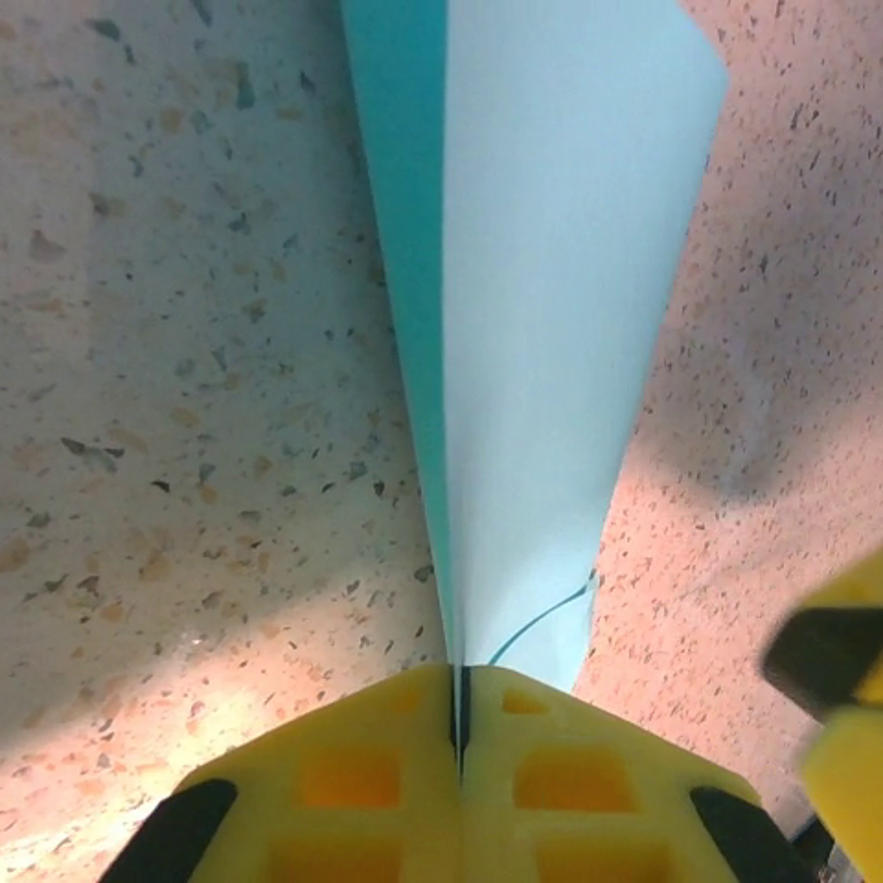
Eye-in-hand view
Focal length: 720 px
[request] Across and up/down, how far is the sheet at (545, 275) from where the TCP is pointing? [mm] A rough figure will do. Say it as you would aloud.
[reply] Right: twelve millimetres and up: forty-five millimetres.
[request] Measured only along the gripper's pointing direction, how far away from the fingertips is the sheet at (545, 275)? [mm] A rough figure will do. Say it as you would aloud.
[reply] Forty-four millimetres.
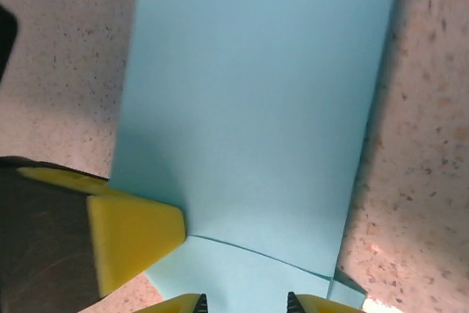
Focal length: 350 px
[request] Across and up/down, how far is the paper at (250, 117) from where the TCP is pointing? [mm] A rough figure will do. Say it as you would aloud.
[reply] Right: one millimetre and up: thirty-six millimetres.
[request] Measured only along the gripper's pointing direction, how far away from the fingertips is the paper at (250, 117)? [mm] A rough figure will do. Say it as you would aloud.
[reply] Sixty-three millimetres.
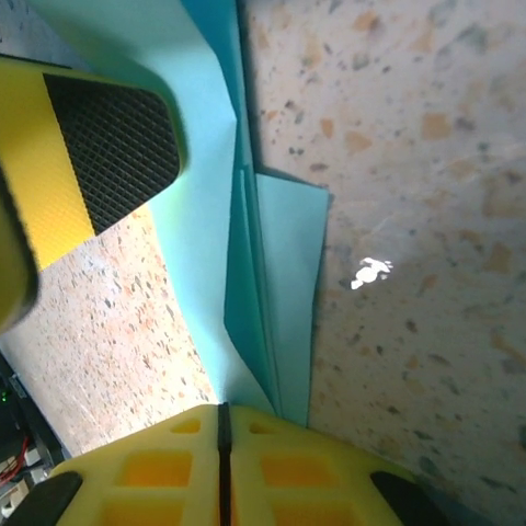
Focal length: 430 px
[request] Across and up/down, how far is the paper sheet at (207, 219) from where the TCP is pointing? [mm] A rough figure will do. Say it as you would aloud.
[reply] Left: four millimetres and up: forty-six millimetres.
